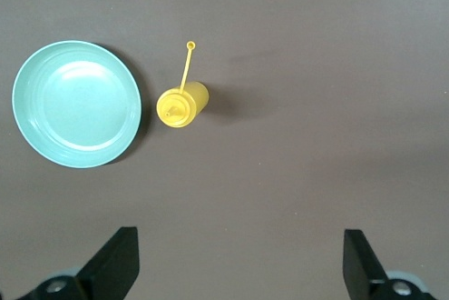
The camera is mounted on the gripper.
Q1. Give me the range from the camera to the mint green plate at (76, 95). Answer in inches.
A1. ~22 in

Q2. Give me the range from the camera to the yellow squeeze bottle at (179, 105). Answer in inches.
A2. ~16 in

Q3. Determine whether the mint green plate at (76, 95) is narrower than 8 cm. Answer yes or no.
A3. no

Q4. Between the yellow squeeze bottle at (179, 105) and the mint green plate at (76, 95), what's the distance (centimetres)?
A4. ~24 cm

